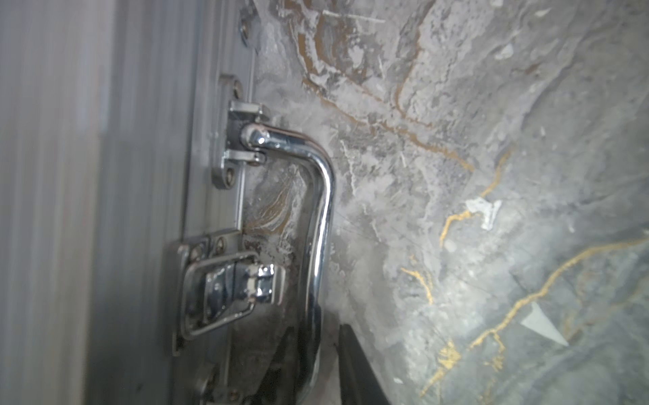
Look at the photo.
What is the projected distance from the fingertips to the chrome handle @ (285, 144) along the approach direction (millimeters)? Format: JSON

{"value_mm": 28}

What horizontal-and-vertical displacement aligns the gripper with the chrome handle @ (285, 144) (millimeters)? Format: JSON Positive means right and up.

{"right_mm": -14, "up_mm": 68}

